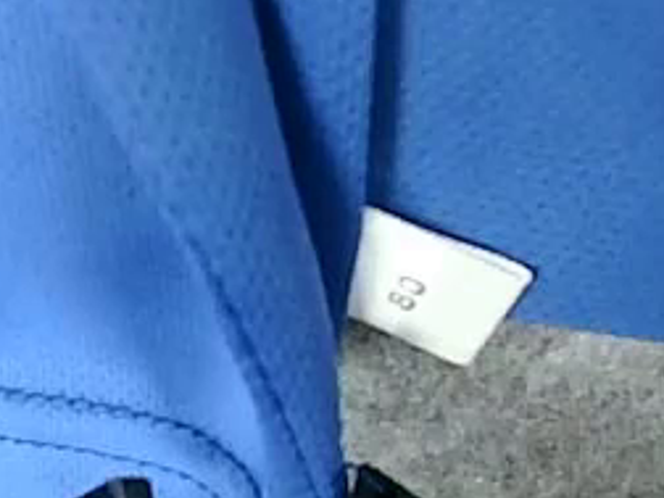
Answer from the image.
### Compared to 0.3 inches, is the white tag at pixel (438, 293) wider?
yes

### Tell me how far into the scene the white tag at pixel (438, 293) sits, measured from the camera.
137 millimeters.

